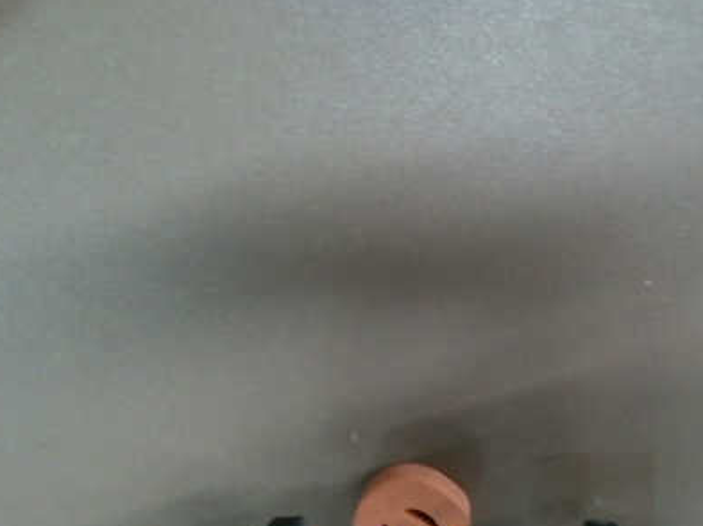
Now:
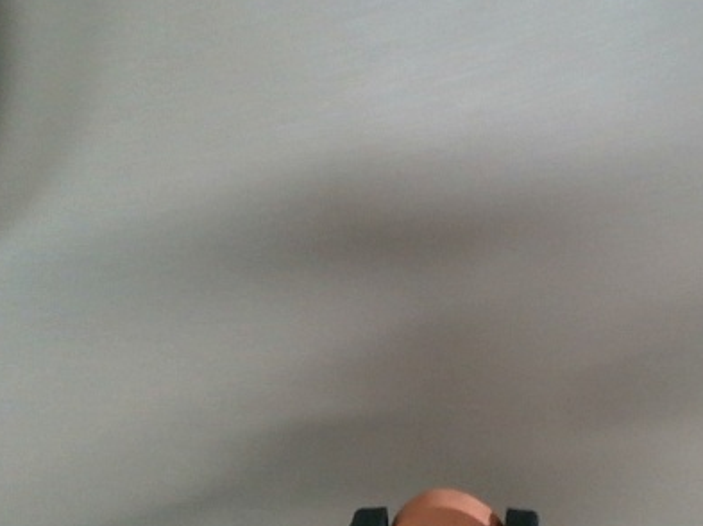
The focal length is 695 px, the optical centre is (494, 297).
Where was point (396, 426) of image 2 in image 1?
[525, 313]
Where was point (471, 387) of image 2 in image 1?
[632, 257]
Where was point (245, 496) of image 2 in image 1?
[315, 411]
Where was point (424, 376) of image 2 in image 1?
[568, 240]
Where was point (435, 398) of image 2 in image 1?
[582, 272]
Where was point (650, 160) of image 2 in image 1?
out of view
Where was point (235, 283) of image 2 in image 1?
[308, 102]
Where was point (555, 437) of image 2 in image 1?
out of view
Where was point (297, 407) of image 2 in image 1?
[390, 283]
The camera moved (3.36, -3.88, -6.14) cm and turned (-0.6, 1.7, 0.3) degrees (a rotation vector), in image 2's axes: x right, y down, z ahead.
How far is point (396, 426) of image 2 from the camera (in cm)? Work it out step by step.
Match in image 1: (525, 313)
Lens distortion: small
Corrected for the turn = (525, 313) rotated by (0.6, -1.7, -0.3) degrees = (504, 306)
Parallax in y = 306 − 426 = -120 px
Pixels from centre = 306 − 297 = 9 px
Depth = (focal length × move down − pixels from centre × move ahead) / parallax = (695 × (-3.88) − 9 × (-6.14)) / (-120) = (-2696.6 − (-55.26)) / (-120) = -2641.34 / (-120) = 22.0 cm
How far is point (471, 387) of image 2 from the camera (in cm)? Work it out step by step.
Match in image 1: (632, 257)
Lens distortion: small
Corrected for the turn = (632, 257) rotated by (0.6, -1.7, -0.3) degrees = (611, 249)
Parallax in x = 611 − 471 = 140 px
Pixels from centre = 611 − 494 = 117 px
Depth = (focal length × move right − pixels from centre × move ahead) / parallax = (695 × 3.36 − 117 × (-6.14)) / 140 = (2335.2 − (-718.38)) / 140 = 3053.58 / 140 = 21.8 cm
